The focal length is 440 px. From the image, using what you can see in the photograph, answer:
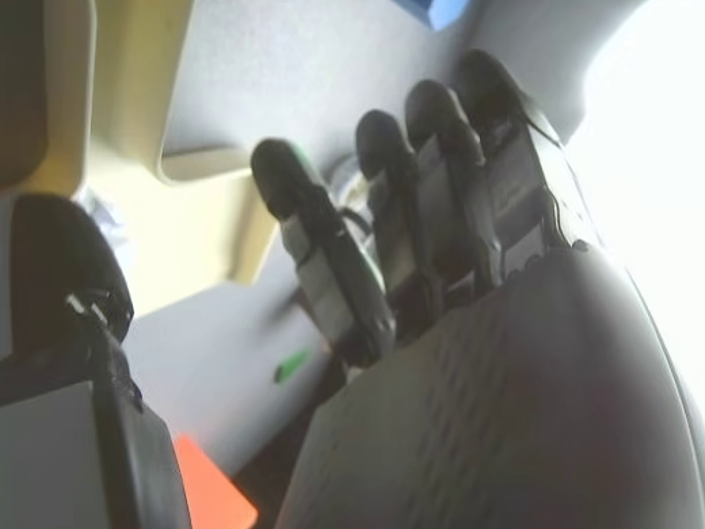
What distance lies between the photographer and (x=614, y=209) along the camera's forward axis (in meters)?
0.31

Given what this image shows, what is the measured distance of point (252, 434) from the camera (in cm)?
67.4

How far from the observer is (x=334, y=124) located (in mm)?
266

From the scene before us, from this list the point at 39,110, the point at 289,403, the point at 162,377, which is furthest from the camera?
the point at 289,403

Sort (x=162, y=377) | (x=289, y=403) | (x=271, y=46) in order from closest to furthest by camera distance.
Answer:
(x=271, y=46), (x=162, y=377), (x=289, y=403)

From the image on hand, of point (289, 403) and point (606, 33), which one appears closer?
point (606, 33)

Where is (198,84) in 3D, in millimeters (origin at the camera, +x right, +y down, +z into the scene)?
(-57, -67, 176)

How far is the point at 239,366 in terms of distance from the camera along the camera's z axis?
42.8 cm

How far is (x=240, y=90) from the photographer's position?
0.633 feet

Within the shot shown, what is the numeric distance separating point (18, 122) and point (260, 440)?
709 mm

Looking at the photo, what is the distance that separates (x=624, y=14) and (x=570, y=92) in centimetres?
5.7

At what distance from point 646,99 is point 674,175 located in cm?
5.2

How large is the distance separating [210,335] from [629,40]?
329 millimetres

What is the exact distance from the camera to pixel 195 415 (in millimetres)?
427

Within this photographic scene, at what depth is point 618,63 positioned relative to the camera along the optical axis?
0.25 m

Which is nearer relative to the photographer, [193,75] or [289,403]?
[193,75]

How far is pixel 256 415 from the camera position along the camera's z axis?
2.004 feet

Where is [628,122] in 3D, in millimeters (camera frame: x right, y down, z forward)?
(174, -90, 263)

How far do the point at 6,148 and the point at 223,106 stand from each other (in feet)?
0.25

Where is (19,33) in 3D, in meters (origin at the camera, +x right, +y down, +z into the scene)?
(-0.084, -0.059, 0.122)

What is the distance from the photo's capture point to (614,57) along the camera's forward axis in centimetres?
24.8

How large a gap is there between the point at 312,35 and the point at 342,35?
0.02 meters

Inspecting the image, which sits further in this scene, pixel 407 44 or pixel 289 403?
pixel 289 403
